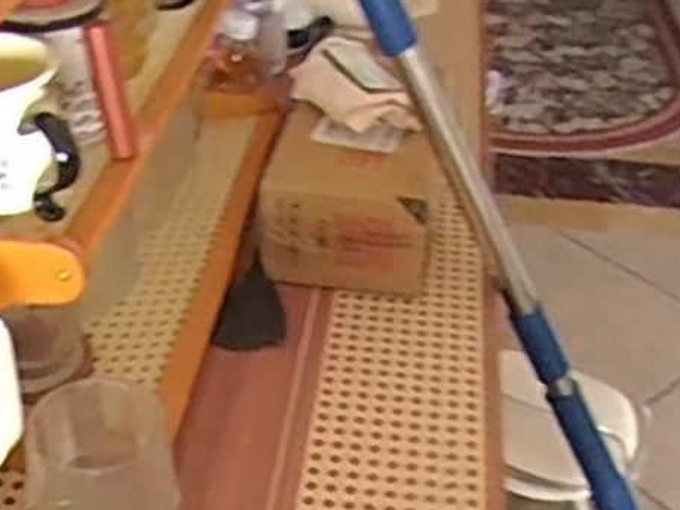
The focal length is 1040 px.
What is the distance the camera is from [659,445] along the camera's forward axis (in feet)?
5.505

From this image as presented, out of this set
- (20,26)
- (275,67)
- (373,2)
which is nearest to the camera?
(20,26)

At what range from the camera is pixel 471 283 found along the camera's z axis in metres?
0.796

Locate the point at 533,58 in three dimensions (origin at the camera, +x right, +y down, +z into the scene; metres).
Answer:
(0.488, -0.494, 2.591)

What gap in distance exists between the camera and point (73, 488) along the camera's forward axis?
544mm

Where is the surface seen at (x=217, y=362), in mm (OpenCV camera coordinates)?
(-84, 73, 718)

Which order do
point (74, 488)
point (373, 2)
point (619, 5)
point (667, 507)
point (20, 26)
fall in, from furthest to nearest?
point (619, 5) > point (667, 507) > point (373, 2) > point (20, 26) > point (74, 488)

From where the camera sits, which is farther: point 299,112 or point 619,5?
point 619,5

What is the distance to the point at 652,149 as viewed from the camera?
87.25 inches

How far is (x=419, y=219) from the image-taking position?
0.758m

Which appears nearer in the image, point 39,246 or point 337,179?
point 39,246

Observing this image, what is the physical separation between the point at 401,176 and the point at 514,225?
1301 mm

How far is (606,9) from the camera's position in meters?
2.724

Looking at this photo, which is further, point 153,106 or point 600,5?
point 600,5

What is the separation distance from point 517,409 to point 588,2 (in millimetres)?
1725

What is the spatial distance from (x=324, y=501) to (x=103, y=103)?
0.276 metres

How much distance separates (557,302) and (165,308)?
125.0cm

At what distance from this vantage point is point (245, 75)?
992mm

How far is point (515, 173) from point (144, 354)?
1669mm

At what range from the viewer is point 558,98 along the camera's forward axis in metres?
2.409

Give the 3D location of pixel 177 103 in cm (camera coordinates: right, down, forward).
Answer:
(-13.5, -12.6, 85.7)

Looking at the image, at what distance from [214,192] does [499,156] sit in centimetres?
145.5

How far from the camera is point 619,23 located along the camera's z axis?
266.0 cm
